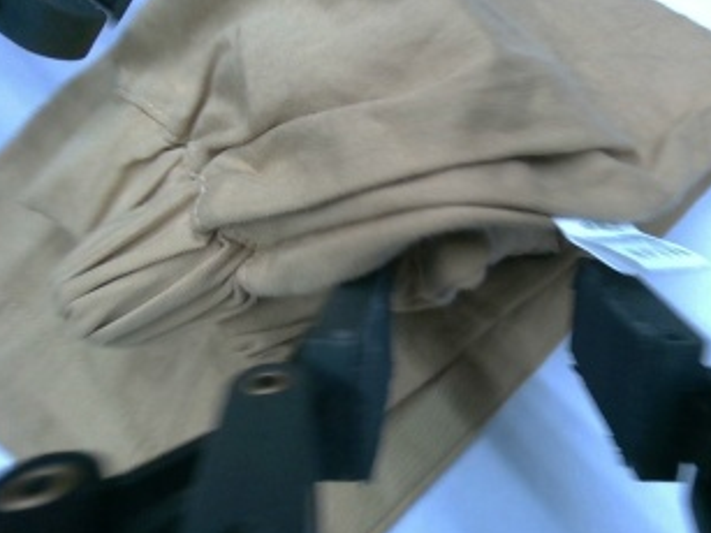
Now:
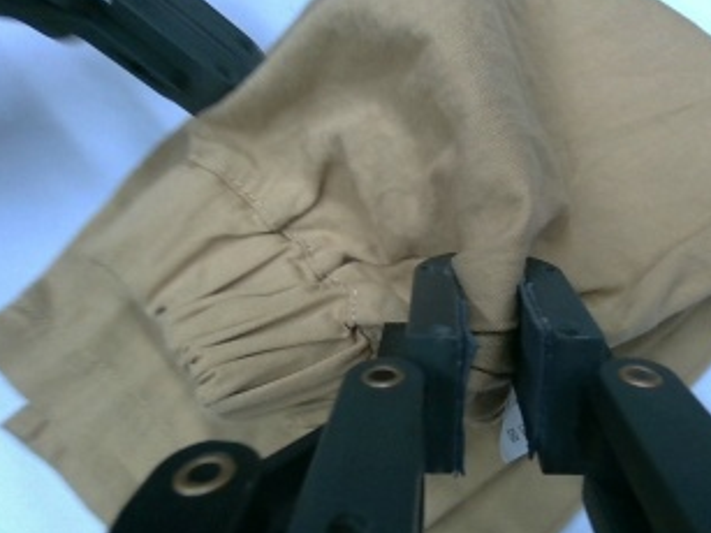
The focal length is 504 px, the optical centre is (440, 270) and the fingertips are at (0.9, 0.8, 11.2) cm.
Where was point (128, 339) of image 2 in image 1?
[42, 278]
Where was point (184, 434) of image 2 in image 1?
[103, 369]
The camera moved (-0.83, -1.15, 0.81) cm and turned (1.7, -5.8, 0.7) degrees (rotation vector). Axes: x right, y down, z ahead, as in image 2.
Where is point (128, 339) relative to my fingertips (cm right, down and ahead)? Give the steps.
Same point in image 1: (42, 278)
Lens distortion: small
With the camera's turn undone = (42, 278) rotated by (-1.7, 5.8, -0.7) degrees = (119, 296)
Shift in y = 296 − 339 = -43 px
Pixels from centre = 296 − 270 = 26 px
Depth = (focal length × move down − pixels from centre × move ahead) / shift = (504 × (-1.15) − 26 × 0.81) / (-43) = (-579.6 − 21.06) / (-43) = -600.66 / (-43) = 14.0 cm
Right of the camera = (x − centre x) × depth / focal length = (128 − 440) × 14.0 / 504 = -8.7 cm
Down from the camera = (y − centre y) × depth / focal length = (339 − 270) × 14.0 / 504 = 1.9 cm
From the fingertips = (right, down, depth) − fingertips = (-8.7, 1.9, 14.0) − (0.9, 0.8, 11.2) = (-9.6, 1.1, 2.8) cm
Between the fingers? no
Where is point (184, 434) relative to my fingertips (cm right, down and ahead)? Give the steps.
Same point in image 1: (103, 369)
Lens distortion: small
With the camera's turn undone = (103, 369) rotated by (-1.7, 5.8, -0.7) degrees = (172, 382)
Shift in y = 382 − 434 = -52 px
Pixels from centre = 382 − 270 = 112 px
Depth = (focal length × move down − pixels from centre × move ahead) / shift = (504 × (-1.15) − 112 × 0.81) / (-52) = (-579.6 − 90.72) / (-52) = -670.32 / (-52) = 12.9 cm
Right of the camera = (x − centre x) × depth / focal length = (184 − 440) × 12.9 / 504 = -6.6 cm
Down from the camera = (y − centre y) × depth / focal length = (434 − 270) × 12.9 / 504 = 4.2 cm
From the fingertips = (right, down, depth) − fingertips = (-6.6, 4.2, 12.9) − (0.9, 0.8, 11.2) = (-7.5, 3.4, 1.7) cm
Between the fingers? no
